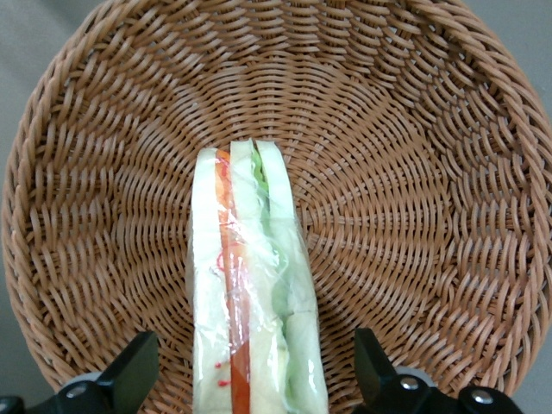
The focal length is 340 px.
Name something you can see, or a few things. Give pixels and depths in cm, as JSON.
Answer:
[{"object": "basket", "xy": [414, 172], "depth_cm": 20.7}, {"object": "sandwich", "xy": [253, 302], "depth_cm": 12.7}]

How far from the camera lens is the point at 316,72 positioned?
0.688 feet

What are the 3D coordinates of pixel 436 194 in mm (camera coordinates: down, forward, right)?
(-11, 208, 99)

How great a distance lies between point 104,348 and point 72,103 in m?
0.144

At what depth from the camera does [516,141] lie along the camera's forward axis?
0.167m

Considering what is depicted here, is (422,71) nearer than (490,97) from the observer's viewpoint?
No

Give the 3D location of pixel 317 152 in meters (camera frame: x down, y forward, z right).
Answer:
(-0.038, 0.212, 0.025)

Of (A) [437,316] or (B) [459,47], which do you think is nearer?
(B) [459,47]

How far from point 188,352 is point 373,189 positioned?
0.160 meters

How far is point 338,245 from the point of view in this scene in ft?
0.696

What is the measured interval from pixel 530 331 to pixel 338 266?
0.102 meters

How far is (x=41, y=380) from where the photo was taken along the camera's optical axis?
0.783 feet

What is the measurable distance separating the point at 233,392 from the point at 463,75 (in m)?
0.184

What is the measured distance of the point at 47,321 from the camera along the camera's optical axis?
0.602 ft

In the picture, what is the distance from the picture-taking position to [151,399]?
0.648 feet

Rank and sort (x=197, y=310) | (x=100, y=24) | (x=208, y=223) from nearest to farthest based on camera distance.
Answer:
(x=197, y=310), (x=208, y=223), (x=100, y=24)

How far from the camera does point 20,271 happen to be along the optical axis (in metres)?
0.179

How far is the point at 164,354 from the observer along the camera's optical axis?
218 mm
